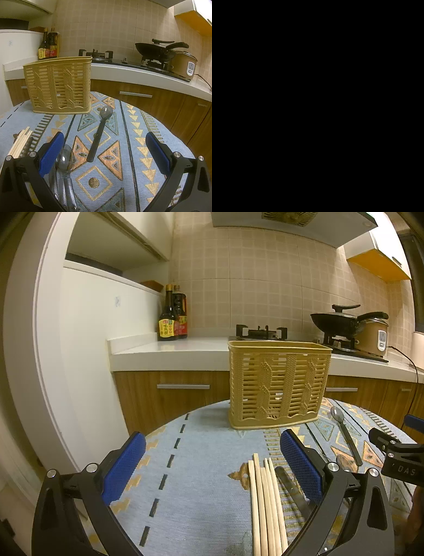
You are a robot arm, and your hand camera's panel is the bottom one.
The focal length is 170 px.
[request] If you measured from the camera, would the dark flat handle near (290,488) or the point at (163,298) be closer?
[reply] The dark flat handle near (290,488)
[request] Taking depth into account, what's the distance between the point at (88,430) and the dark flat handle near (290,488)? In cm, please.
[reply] ~43.4 cm
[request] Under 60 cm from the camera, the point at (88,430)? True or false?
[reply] True
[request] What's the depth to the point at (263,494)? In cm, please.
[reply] ~15.8 cm
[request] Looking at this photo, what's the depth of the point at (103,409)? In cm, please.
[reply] ~39.4 cm
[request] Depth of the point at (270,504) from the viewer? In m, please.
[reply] ~0.143 m
